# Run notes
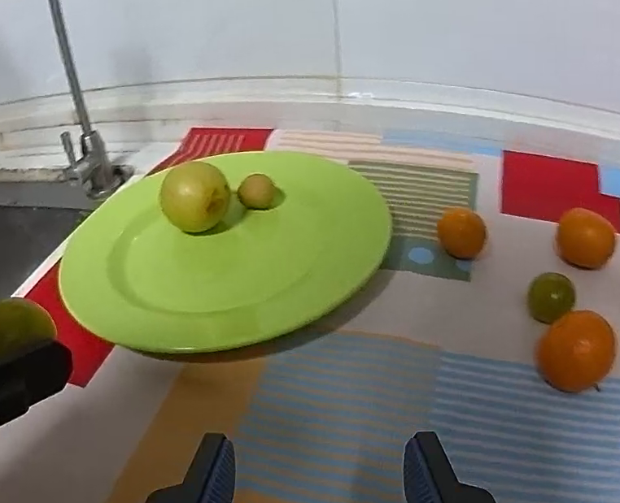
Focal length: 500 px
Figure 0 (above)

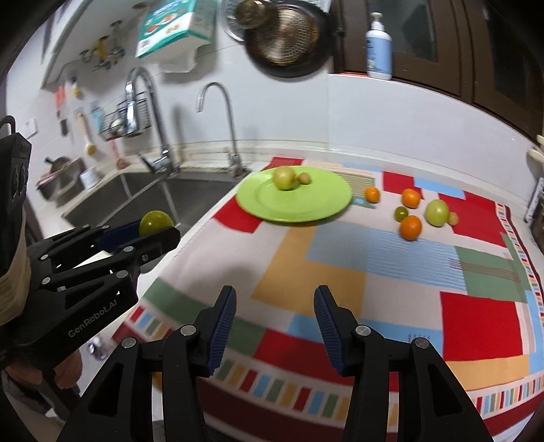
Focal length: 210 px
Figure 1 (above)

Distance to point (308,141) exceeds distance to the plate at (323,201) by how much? About 13.7 cm
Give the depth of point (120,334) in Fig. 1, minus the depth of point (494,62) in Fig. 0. -19.6 cm
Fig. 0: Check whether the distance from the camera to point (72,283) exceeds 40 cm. No
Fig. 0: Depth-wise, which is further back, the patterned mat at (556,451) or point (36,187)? Point (36,187)
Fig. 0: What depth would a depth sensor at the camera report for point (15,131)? About 57.2 cm
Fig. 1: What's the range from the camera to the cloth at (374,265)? About 26.1 cm
